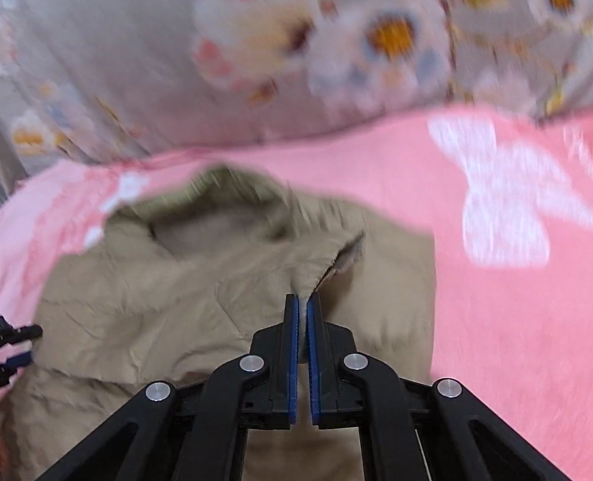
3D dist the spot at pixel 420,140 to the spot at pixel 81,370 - 514 mm
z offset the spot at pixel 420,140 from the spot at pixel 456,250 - 133 mm
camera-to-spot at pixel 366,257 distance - 235 mm
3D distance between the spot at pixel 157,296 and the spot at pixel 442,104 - 497 mm
